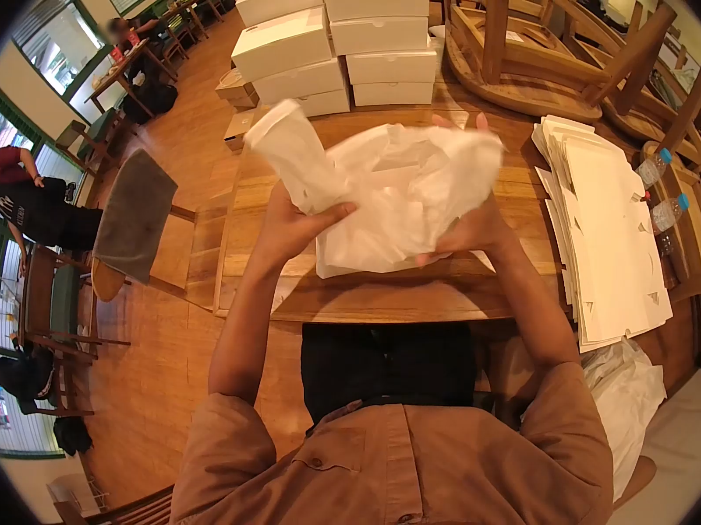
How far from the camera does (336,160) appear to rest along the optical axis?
10.52 inches

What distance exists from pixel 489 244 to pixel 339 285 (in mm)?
220

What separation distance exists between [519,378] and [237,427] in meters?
0.627

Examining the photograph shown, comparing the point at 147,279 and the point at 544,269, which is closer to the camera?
the point at 544,269

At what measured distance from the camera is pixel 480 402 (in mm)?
678

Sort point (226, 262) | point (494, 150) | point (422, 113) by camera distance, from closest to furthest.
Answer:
1. point (494, 150)
2. point (226, 262)
3. point (422, 113)

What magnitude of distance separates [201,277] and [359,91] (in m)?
0.746

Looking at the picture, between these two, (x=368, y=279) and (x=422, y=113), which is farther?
(x=422, y=113)

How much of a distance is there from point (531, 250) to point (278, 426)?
1267 millimetres

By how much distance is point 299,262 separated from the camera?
422mm

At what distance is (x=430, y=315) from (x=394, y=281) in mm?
74

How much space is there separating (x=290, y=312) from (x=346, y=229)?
0.536 ft

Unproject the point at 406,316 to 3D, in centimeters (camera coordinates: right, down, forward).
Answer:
(8.0, 7.7, 37.6)

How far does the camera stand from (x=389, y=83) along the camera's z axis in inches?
17.11

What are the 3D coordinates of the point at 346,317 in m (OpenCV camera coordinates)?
(-0.006, 0.079, 0.388)

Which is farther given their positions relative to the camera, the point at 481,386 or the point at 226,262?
the point at 481,386

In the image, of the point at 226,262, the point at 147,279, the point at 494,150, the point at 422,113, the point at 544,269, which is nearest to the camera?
the point at 494,150

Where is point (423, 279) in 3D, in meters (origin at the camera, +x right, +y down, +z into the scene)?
(0.107, 0.025, 0.388)

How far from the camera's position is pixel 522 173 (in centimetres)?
41.5

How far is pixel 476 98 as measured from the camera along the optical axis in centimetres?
48.4

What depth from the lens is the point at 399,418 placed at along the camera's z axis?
0.326 meters

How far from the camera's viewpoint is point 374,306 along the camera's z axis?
38.6 cm

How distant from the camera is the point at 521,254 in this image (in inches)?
11.49
